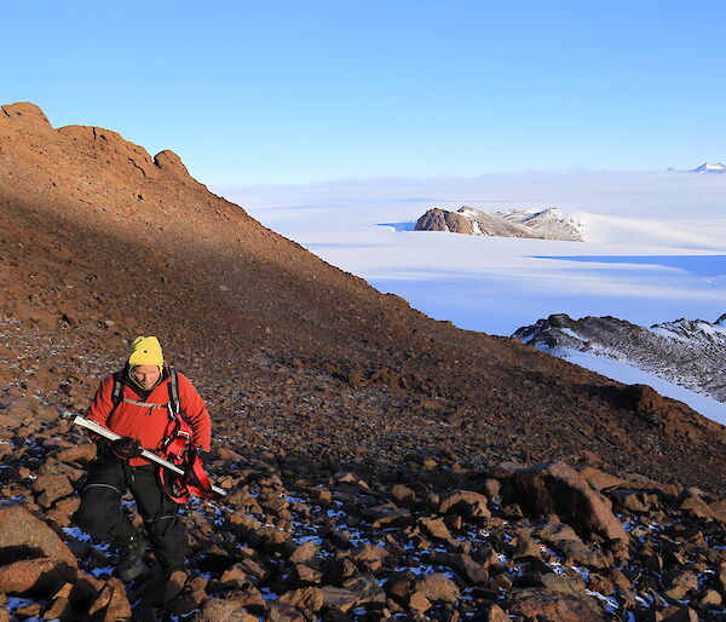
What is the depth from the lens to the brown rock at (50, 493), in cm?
485.9
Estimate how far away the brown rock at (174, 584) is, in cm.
356.3
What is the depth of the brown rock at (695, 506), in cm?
638.7
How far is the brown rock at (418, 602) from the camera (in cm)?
379.1
